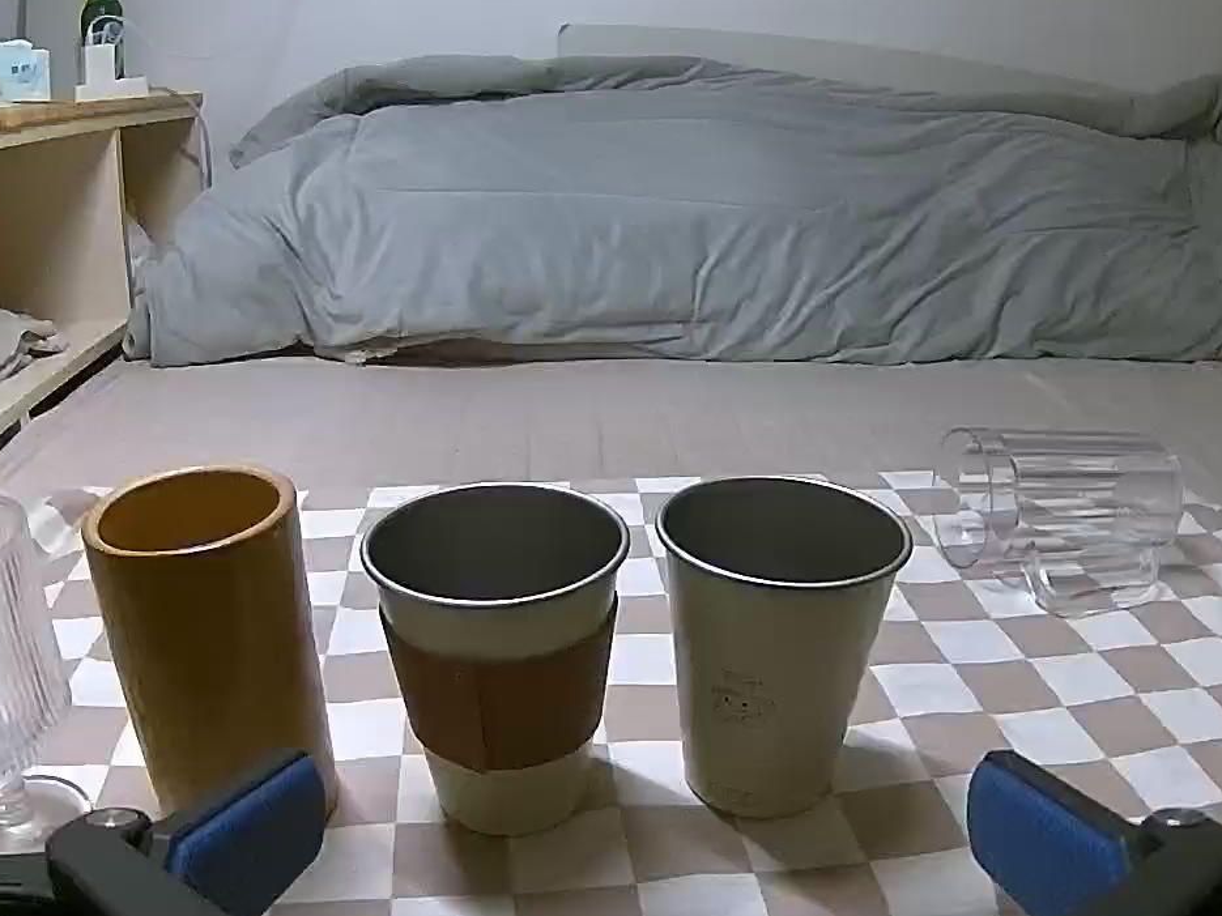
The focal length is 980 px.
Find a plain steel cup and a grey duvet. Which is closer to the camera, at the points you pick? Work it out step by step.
Plain steel cup: pixel (775, 676), depth ≈ 30.6 cm
Grey duvet: pixel (469, 204), depth ≈ 110.3 cm
Depths: 30.6 < 110.3
Closer to the camera: plain steel cup
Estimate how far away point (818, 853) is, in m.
0.325
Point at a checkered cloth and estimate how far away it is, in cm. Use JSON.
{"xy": [651, 906], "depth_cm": 30.1}
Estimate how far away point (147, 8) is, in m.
1.226
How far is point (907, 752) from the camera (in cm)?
37.5
